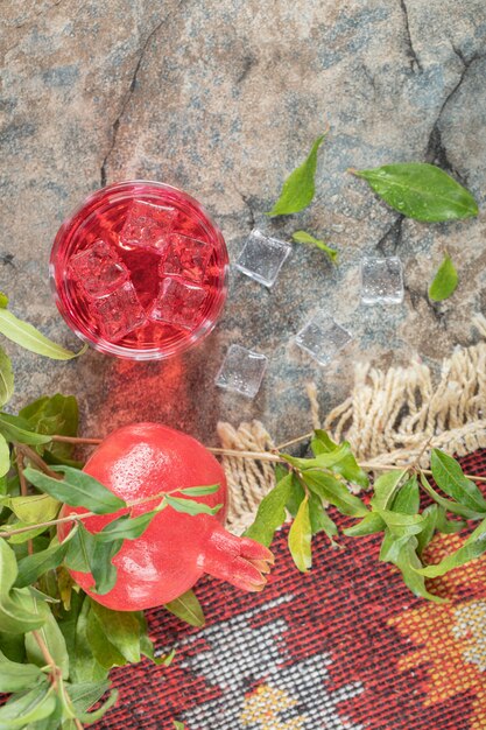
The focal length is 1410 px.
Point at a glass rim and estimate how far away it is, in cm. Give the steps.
Location: (114, 346)
Endpoints: (82, 202), (184, 351)
Size in pixels = sqrt((184 - 82)**2 + (351 - 202)**2) = 181 px
Actual size ~ 8.9 cm
Distance = focal length * actual size / size in pixels = 1410 * 8.9 / 181 = 69.3 cm
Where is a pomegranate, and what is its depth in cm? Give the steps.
Location: (170, 528)
Endpoints: (119, 428), (196, 580)
Size in pixels = sqrt((196 - 119)**2 + (580 - 428)**2) = 170 px
Actual size ~ 7.3 cm
Distance = focal length * actual size / size in pixels = 1410 * 7.3 / 170 = 60.5 cm
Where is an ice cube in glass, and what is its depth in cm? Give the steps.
Location: (98, 269)
Endpoints: (69, 262), (127, 278)
Size in pixels = sqrt((127 - 69)**2 + (278 - 262)**2) = 60 px
Actual size ~ 2.9 cm
Distance = focal length * actual size / size in pixels = 1410 * 2.9 / 60 = 68.2 cm
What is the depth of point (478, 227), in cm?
71.4
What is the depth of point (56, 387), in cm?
71.8
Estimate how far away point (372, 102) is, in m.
0.710
